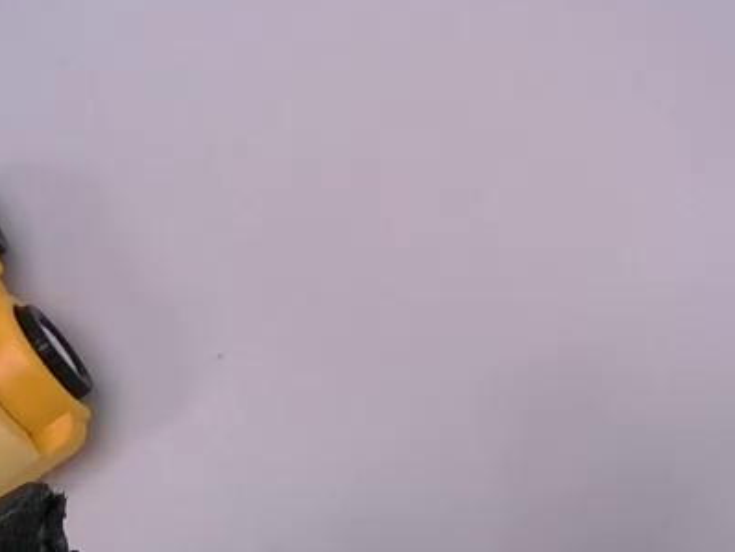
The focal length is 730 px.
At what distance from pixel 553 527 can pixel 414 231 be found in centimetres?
8.8

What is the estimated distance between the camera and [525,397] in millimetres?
190

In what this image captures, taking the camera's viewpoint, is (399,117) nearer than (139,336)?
No

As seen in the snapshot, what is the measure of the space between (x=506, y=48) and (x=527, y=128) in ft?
0.103

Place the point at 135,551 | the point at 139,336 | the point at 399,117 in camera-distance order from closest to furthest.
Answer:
the point at 135,551 → the point at 139,336 → the point at 399,117

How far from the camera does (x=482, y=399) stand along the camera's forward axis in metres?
0.190

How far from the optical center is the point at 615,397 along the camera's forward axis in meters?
0.190

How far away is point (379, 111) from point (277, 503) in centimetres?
11.9

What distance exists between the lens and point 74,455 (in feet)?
0.613

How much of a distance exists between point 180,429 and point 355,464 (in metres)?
0.046

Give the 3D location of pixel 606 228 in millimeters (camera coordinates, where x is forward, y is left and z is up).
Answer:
(210, -71, 14)

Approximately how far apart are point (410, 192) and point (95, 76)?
10.7cm

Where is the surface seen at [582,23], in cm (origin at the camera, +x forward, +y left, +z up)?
(23.9, -7.3, 8.6)

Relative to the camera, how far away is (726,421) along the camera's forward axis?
7.38 inches

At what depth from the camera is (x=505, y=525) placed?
0.178 m

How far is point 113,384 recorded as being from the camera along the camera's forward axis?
0.193 metres

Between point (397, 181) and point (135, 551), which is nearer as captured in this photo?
point (135, 551)

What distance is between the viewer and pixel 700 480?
7.15 inches

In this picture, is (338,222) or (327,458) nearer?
(327,458)

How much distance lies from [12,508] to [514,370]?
13.3 cm

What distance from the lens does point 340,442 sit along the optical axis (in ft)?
0.613

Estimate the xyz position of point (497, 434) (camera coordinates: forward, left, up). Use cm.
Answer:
(18.7, -3.4, -4.1)

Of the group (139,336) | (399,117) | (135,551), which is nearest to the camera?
(135,551)
